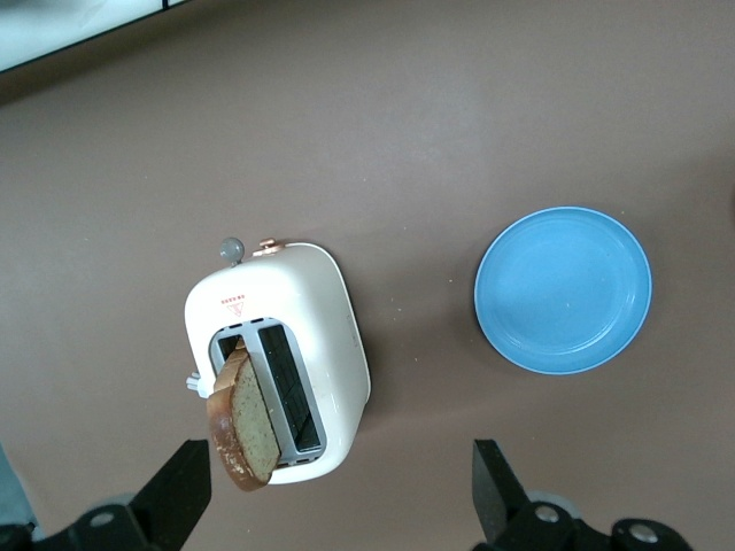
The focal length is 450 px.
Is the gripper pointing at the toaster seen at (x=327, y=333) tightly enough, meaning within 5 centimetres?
Yes
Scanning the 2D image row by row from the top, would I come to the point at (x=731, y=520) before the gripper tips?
No
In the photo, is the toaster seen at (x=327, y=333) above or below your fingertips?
Above
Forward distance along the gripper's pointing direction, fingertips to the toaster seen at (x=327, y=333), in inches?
10.6 inches
